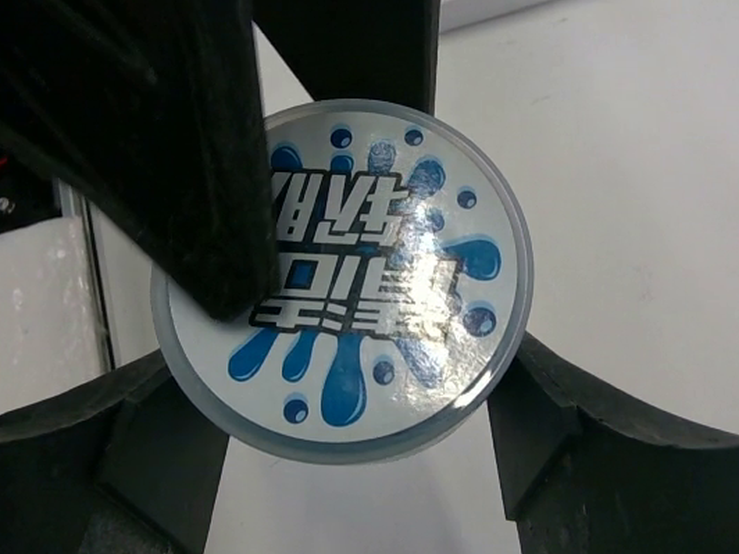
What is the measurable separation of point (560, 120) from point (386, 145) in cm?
39.2

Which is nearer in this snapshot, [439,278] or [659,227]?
[439,278]

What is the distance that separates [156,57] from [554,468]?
7.9 cm

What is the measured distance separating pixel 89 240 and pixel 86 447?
40.7 cm

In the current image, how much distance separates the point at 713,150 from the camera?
0.42m

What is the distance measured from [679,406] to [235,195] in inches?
15.26

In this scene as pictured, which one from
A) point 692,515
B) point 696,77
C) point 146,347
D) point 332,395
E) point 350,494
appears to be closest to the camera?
point 692,515

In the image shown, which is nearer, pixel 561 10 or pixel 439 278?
pixel 439 278

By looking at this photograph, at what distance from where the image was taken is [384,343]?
8.3 cm

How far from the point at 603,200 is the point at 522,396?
14.30 inches

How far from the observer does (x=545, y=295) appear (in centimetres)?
39.7

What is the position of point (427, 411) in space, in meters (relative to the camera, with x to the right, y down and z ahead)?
(0.008, 0.020, 0.080)

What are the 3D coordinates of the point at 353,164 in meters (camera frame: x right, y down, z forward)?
(-0.003, -0.020, 0.096)

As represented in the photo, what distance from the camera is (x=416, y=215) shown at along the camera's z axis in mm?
92

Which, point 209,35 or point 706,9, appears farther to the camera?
point 706,9

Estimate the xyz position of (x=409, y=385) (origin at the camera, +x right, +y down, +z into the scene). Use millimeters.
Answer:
(6, 16, 81)

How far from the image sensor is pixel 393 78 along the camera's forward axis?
0.404 feet

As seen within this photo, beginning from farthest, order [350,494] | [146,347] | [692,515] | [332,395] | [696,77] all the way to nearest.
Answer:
[696,77] → [146,347] → [350,494] → [332,395] → [692,515]

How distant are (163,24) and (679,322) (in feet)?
1.35

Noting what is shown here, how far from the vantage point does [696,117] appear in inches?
17.16

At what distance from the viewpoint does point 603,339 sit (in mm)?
385

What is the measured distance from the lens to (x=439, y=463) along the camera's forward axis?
1.204 ft

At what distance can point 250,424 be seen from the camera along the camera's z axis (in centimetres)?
8.2
